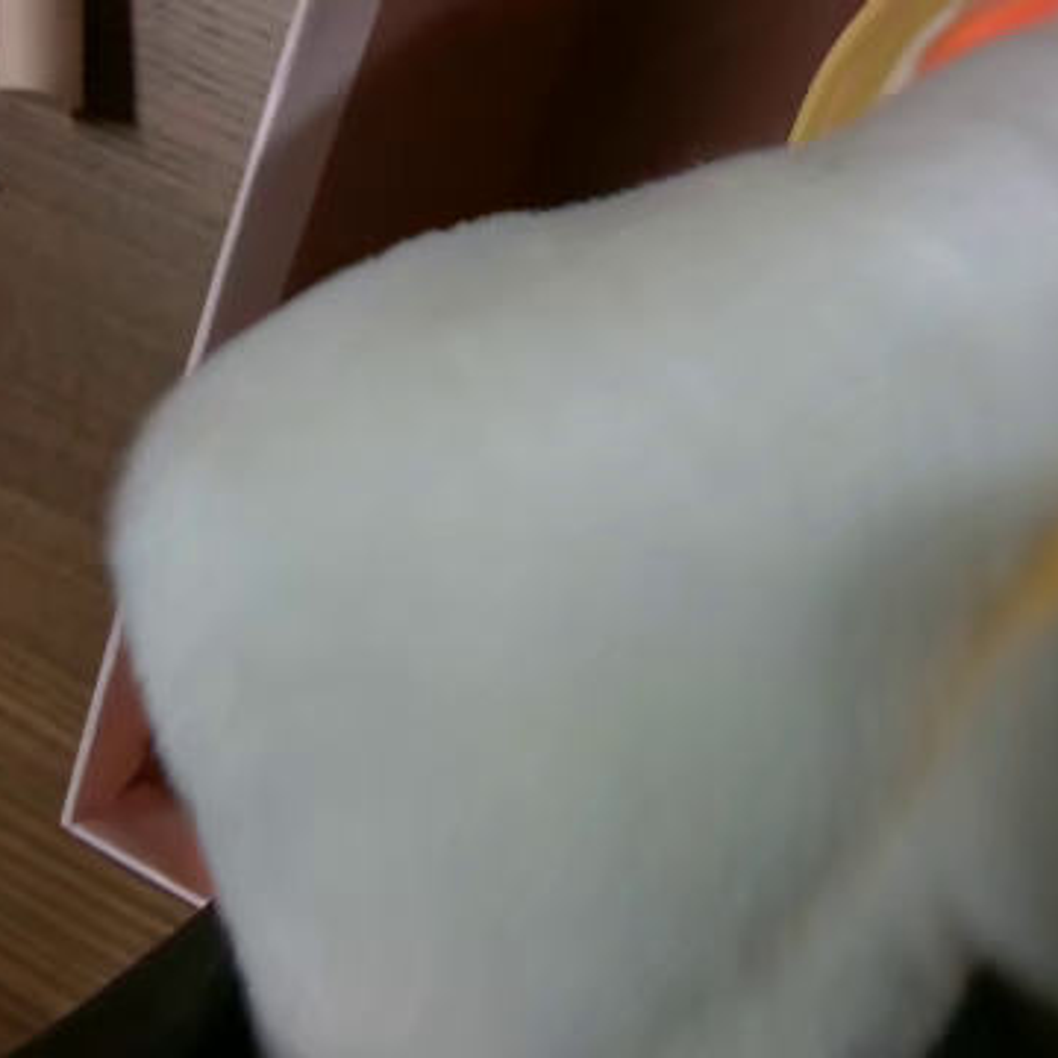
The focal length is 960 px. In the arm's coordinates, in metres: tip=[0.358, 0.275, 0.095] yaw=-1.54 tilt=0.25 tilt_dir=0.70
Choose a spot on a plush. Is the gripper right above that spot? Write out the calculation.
Plush: pixel (753, 677)
Where the gripper would land: (694, 581)
Offset right in the picture ≈ 0.013 m
Offset up in the picture ≈ 0.029 m (as if seen from straight overhead; perspective puts the point's pixel below the landing spot)
Picture right, in the arm's axes = (cos(yaw), sin(yaw)) = (cos(-1.54), sin(-1.54)) = (0.031, -1.000)
Picture up, in the arm's axes = (-sin(yaw), cos(yaw)) = (1.000, 0.031)
Move = offset right × picture right + offset up × picture up = 0.013 × (0.031, -1.000) + 0.029 × (1.000, 0.031) = (0.029, -0.012) m
Goal = tip + move = (0.358, 0.275) + (0.029, -0.012) = (0.387, 0.263) m
Distance to move = √(0.029² + (-0.012)²) = 0.031 m
Lined up (within 0.02 m)? 0.031 ≥ 0.02, so no
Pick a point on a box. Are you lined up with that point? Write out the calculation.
Box: pixel (571, 133)
Where the gripper would land: (694, 581)
Offset right in the picture ≈ -0.024 m
Offset up in the picture ≈ 0.086 m
Picture right, in the arm's axes = (cos(yaw), sin(yaw)) = (cos(-1.54), sin(-1.54)) = (0.031, -1.000)
Picture up, in the arm's axes = (-sin(yaw), cos(yaw)) = (1.000, 0.031)
Move = offset right × picture right + offset up × picture up = -0.024 × (0.031, -1.000) + 0.086 × (1.000, 0.031) = (0.085, 0.027) m
Goal = tip + move = (0.358, 0.275) + (0.085, 0.027) = (0.443, 0.302) m
Distance to move = √(0.085² + 0.027²) = 0.089 m
Lined up (within 0.02 m)? 0.089 ≥ 0.02, so no
